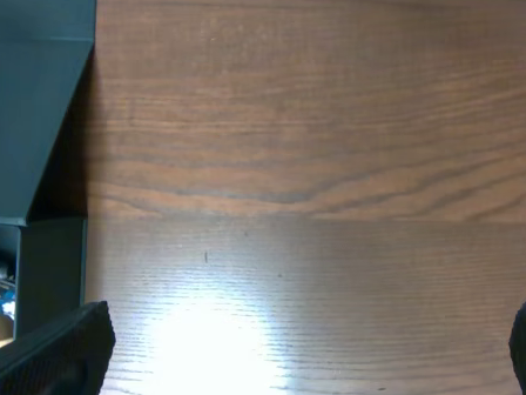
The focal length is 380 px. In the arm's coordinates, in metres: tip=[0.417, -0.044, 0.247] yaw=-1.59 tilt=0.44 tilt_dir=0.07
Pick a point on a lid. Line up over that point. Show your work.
Lid: pixel (6, 33)
Going straight down, the gripper lands at: (304, 234)
Gap right in the image ≈ -0.287 m
Gap up in the image ≈ 0.191 m
Image right, in the arm's axes = (cos(yaw), sin(yaw)) = (cos(-1.59), sin(-1.59)) = (-0.019, -1.000)
Image up, in the arm's axes = (-sin(yaw), cos(yaw)) = (1.000, -0.019)
Move = gap right × image right + gap up × image up = -0.287 × (-0.019, -1.000) + 0.191 × (1.000, -0.019) = (0.196, 0.283) m
Target = tip + move = (0.417, -0.044) + (0.196, 0.283) = (0.613, 0.239) m
Length of the move = √(0.196² + 0.283²) = 0.344 m
Lined up to begin with (within 0.02 m)? 0.344 ≥ 0.02, so no
